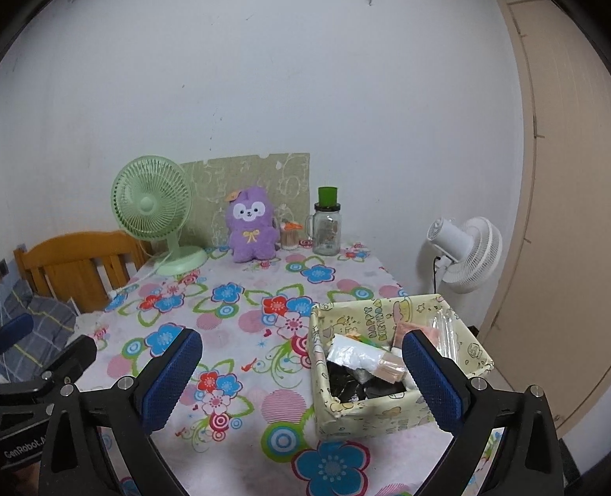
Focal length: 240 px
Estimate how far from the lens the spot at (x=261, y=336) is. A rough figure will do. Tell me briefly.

The spot at (x=261, y=336) is at a depth of 39 centimeters.

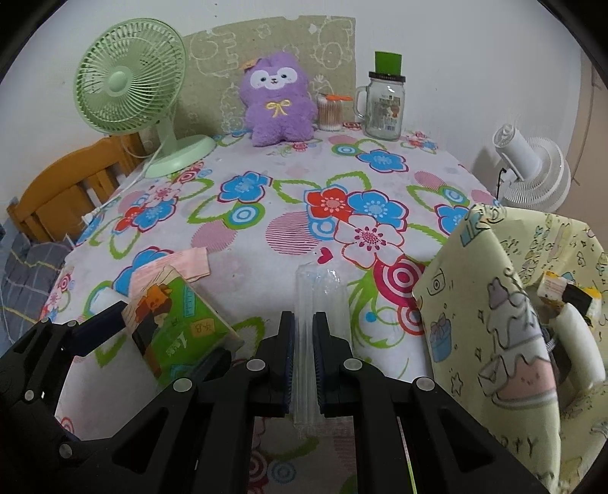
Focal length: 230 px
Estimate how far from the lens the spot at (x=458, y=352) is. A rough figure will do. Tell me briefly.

The spot at (x=458, y=352) is at a depth of 10 centimeters.

